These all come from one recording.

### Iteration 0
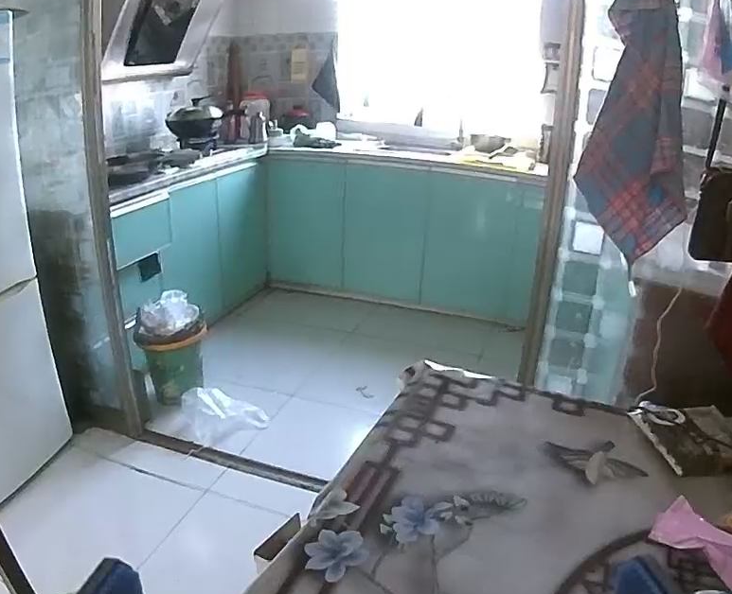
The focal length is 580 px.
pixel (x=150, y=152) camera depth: 2.35 meters
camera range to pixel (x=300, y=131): 2.96 meters
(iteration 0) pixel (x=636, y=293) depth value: 1.18 meters

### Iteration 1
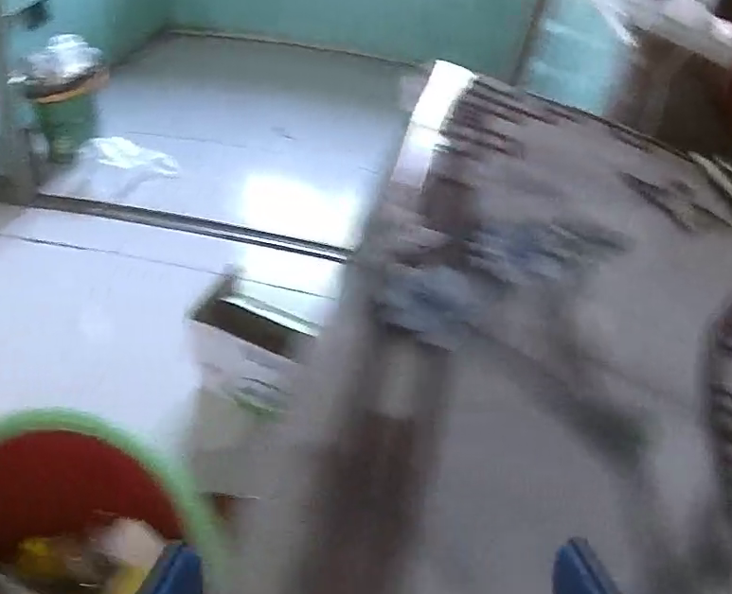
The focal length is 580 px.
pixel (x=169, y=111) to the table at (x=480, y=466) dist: 2.01 meters
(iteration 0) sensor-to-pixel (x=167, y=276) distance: 2.28 meters

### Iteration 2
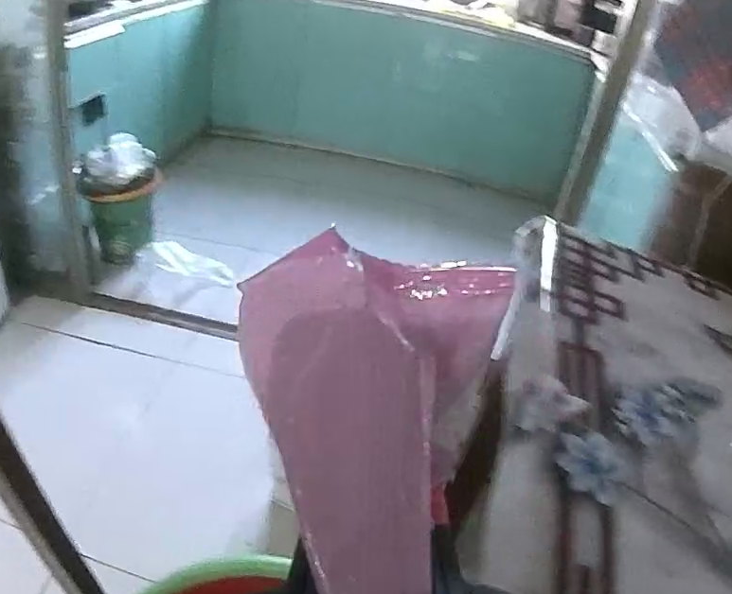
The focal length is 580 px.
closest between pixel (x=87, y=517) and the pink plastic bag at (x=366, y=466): The pink plastic bag at (x=366, y=466)
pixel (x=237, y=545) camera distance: 1.07 meters
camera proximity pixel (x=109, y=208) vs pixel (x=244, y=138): Pixel (x=109, y=208)
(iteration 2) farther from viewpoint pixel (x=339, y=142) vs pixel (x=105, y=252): Pixel (x=339, y=142)
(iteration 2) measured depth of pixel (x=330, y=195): 2.36 meters
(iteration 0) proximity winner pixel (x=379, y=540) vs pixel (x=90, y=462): Pixel (x=379, y=540)
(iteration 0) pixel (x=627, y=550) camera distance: 0.50 meters
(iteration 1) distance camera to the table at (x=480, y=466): 0.28 meters
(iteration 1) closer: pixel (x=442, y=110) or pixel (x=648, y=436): Pixel (x=648, y=436)
